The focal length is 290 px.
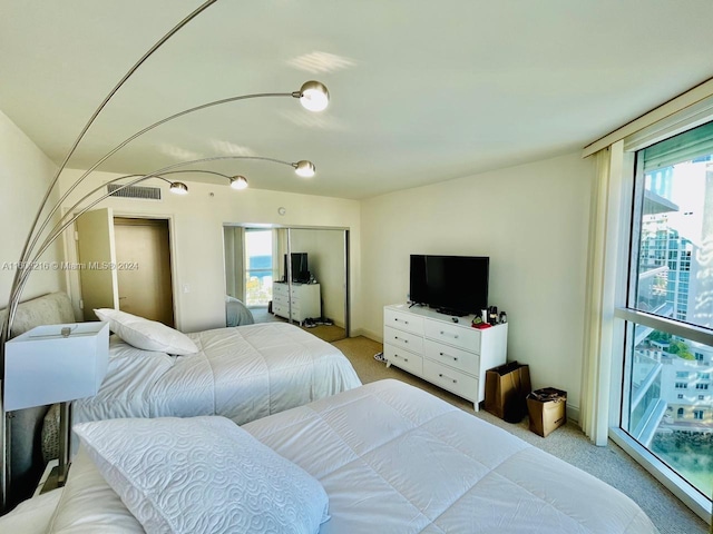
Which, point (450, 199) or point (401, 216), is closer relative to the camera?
point (450, 199)

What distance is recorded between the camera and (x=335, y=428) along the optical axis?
4.75 ft

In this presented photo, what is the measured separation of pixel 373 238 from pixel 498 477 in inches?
157

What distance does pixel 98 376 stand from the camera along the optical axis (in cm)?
143

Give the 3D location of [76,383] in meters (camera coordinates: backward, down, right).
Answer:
(-1.34, 0.53, -1.29)

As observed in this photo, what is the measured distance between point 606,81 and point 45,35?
252cm

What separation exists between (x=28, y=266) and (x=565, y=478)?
2.41 meters

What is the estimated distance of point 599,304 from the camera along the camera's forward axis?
7.58 ft

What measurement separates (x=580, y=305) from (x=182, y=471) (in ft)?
10.1

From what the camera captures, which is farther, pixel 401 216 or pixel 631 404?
pixel 401 216

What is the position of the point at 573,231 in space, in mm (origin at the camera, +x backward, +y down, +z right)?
(-2646, -319, 1969)

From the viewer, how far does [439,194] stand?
12.5 ft

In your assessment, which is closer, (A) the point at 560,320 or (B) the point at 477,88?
(B) the point at 477,88

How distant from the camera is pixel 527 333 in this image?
3025 millimetres

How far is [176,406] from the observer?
1848mm

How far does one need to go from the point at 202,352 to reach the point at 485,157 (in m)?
3.08

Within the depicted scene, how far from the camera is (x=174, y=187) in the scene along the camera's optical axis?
262cm

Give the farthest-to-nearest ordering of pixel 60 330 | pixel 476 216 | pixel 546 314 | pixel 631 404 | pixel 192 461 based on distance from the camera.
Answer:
pixel 476 216, pixel 546 314, pixel 631 404, pixel 60 330, pixel 192 461

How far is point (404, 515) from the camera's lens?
0.98 m

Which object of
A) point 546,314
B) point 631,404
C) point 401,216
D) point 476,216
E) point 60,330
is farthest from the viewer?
point 401,216

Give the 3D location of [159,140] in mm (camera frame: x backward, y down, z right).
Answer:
(-2258, -980, -1524)

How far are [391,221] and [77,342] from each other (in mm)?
3835

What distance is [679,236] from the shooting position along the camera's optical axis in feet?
6.34
